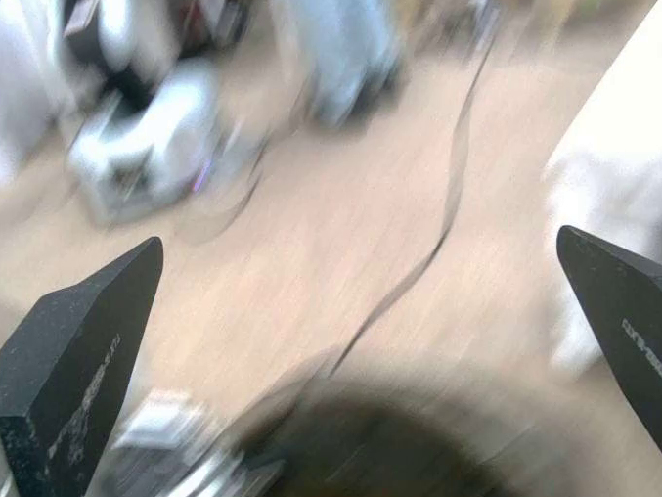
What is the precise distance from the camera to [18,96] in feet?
8.686

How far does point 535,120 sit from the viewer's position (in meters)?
1.434

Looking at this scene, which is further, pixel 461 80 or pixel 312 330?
pixel 461 80

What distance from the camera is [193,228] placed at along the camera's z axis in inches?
60.13

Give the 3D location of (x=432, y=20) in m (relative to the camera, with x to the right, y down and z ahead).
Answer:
(0.510, -0.861, 2.361)

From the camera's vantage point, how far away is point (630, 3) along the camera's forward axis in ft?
5.606

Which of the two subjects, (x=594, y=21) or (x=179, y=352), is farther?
(x=594, y=21)

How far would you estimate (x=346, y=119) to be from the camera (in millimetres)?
1762

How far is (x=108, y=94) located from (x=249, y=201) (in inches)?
22.18

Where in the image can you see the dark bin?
(399, 471)

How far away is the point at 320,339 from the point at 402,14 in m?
1.653

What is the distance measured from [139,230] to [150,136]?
9.49 inches

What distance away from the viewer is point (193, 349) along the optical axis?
111.7cm

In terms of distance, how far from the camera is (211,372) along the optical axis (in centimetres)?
104.9

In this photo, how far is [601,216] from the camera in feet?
2.197

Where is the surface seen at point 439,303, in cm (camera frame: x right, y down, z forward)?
(23.0, 8.8, 101.0)

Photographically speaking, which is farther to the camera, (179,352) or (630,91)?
(179,352)

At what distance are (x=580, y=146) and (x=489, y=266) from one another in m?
0.396
